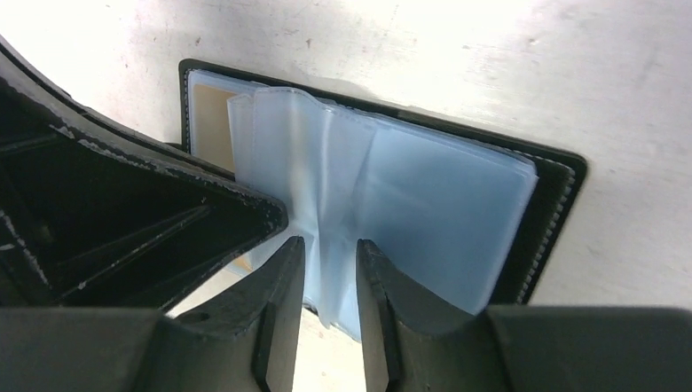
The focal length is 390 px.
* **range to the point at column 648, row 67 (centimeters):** 9.7
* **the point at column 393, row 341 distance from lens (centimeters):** 6.5
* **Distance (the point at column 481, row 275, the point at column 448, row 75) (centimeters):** 6.4
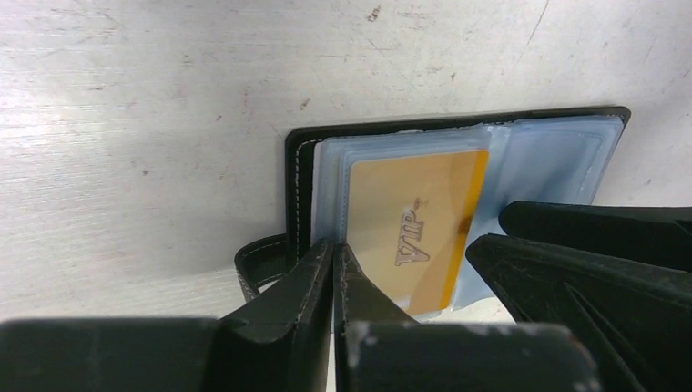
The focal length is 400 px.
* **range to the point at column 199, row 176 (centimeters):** 12.5
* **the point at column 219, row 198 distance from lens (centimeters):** 13.2
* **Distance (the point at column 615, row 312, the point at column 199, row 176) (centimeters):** 13.6
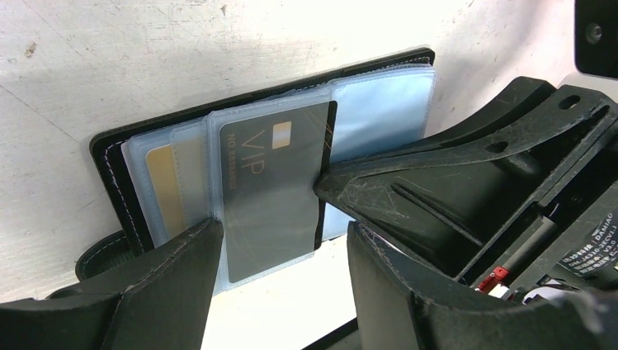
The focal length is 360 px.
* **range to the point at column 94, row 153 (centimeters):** 11.1
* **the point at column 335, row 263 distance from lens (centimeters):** 24.9
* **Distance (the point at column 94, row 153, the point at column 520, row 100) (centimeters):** 18.2
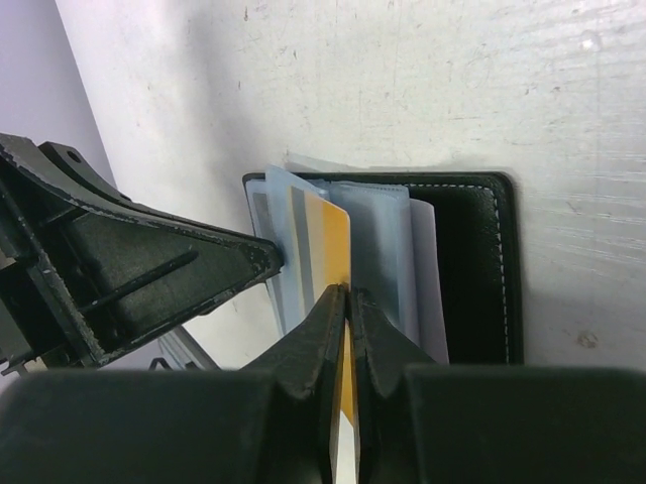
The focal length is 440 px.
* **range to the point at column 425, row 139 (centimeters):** 12.4
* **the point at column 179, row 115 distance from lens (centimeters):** 29.8
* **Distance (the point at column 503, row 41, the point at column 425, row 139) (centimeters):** 3.5
